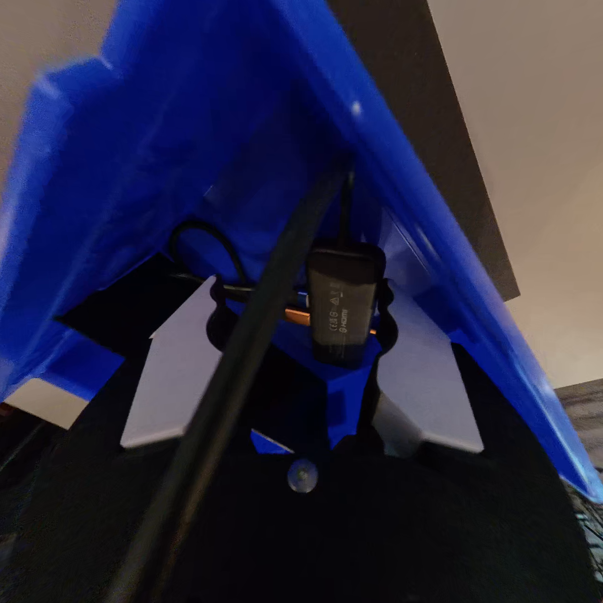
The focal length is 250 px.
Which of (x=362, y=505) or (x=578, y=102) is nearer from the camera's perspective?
(x=362, y=505)

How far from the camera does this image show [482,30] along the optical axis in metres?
0.099

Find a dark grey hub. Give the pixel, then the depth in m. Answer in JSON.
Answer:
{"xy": [342, 306], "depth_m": 0.138}

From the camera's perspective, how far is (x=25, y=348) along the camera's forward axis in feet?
0.398

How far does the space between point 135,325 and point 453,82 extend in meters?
0.191

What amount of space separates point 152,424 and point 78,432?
0.66 inches

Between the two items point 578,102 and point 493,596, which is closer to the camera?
point 493,596

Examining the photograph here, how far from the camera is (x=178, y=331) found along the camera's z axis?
0.091 meters

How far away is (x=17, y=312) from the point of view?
0.087 metres

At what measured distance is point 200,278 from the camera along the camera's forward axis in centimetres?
18.0

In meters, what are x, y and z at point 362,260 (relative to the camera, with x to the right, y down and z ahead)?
(0.029, -0.019, 0.118)

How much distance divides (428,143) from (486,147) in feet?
0.089

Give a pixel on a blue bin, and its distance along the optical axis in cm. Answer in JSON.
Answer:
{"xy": [163, 147], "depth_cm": 7.7}

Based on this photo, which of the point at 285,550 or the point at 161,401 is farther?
the point at 161,401

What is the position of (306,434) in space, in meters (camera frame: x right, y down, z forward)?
(0.004, 0.102, 0.193)

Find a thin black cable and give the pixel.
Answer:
(209, 228)

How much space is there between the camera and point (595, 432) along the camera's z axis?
1.483 m

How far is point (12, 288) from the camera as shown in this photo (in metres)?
0.074

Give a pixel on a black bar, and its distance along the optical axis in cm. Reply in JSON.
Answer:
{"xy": [261, 310], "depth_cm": 5.2}

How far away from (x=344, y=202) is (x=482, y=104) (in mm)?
76

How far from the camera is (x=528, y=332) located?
0.606 ft
